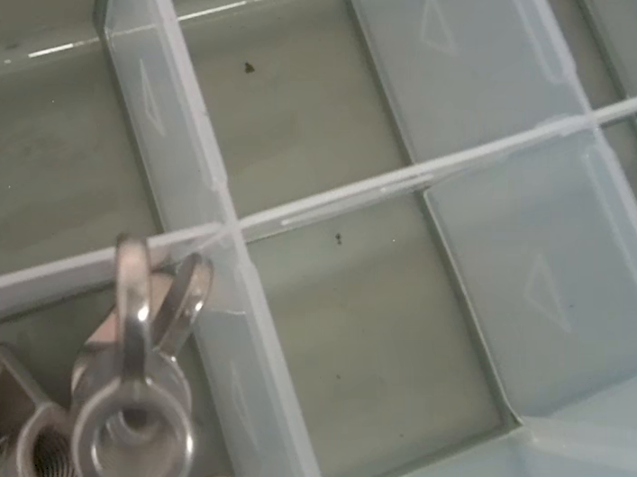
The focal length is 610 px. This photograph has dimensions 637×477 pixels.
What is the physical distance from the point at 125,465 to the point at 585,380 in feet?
0.354

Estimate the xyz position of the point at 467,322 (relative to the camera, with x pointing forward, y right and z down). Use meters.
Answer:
(0.181, 0.036, 0.020)

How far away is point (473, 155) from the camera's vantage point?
0.399 feet

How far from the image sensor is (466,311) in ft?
0.595

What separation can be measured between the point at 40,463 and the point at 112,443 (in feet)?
0.133

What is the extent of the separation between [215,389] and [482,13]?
9.8 cm

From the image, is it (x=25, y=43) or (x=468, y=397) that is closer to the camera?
(x=25, y=43)

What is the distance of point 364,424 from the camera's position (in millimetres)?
166

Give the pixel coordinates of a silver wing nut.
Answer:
[131, 426]

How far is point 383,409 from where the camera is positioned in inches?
6.65

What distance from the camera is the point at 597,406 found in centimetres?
15.3

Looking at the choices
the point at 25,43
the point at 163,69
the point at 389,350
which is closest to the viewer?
the point at 163,69

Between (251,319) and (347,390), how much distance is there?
2.66 inches

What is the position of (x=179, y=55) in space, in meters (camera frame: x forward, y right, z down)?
(0.103, -0.024, -0.030)

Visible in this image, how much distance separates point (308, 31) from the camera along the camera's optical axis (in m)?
0.177

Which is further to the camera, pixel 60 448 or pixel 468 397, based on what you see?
pixel 468 397

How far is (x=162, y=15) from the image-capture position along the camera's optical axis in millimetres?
103

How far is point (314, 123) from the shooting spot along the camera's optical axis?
0.570ft
